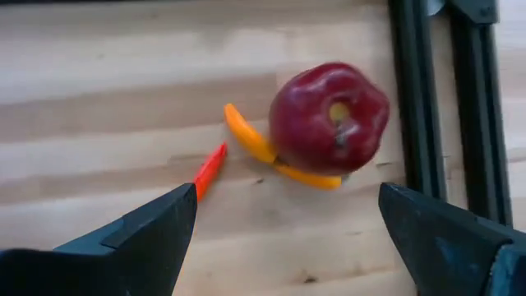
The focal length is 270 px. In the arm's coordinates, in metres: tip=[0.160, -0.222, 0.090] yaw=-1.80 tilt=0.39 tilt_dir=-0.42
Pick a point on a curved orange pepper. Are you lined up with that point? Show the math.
Curved orange pepper: at (262, 150)
Where the gripper would land: (271, 175)
Gap right in the picture ≈ -0.008 m
Gap up in the picture ≈ 0.020 m
Picture right, in the arm's axes = (cos(yaw), sin(yaw)) = (cos(-1.80), sin(-1.80)) = (-0.227, -0.974)
Picture up, in the arm's axes = (-sin(yaw), cos(yaw)) = (0.974, -0.227)
Move = gap right · picture right + gap up · picture up = -0.008 · (-0.227, -0.974) + 0.020 · (0.974, -0.227) = (0.021, 0.003) m
Target = tip + move = (0.160, -0.222) + (0.021, 0.003) = (0.181, -0.219) m
Length of the move = √(0.021² + 0.003²) = 0.021 m
Lined up (within 0.02 m)? 0.021 ≥ 0.02, so no
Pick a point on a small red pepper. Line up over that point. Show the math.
Small red pepper: at (209, 171)
Where the gripper would land: (271, 175)
Gap right in the picture ≈ -0.047 m
Gap up in the picture ≈ 0.003 m
Picture right, in the arm's axes = (cos(yaw), sin(yaw)) = (cos(-1.80), sin(-1.80)) = (-0.227, -0.974)
Picture up, in the arm's axes = (-sin(yaw), cos(yaw)) = (0.974, -0.227)
Move = gap right · picture right + gap up · picture up = -0.047 · (-0.227, -0.974) + 0.003 · (0.974, -0.227) = (0.014, 0.045) m
Target = tip + move = (0.160, -0.222) + (0.014, 0.045) = (0.174, -0.177) m
Length of the move = √(0.014² + 0.045²) = 0.047 m
Already lined up (within 0.02 m)? 0.047 ≥ 0.02, so no
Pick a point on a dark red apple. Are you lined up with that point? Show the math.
Dark red apple: at (329, 117)
Where the gripper would land: (271, 175)
Gap right in the picture ≈ 0.023 m
Gap up in the picture ≈ 0.035 m
Picture right, in the arm's axes = (cos(yaw), sin(yaw)) = (cos(-1.80), sin(-1.80)) = (-0.227, -0.974)
Picture up, in the arm's axes = (-sin(yaw), cos(yaw)) = (0.974, -0.227)
Move = gap right · picture right + gap up · picture up = 0.023 · (-0.227, -0.974) + 0.035 · (0.974, -0.227) = (0.029, -0.030) m
Target = tip + move = (0.160, -0.222) + (0.029, -0.030) = (0.189, -0.252) m
Length of the move = √(0.029² + (-0.030)²) = 0.042 m
Lined up (within 0.02 m)? 0.042 ≥ 0.02, so no
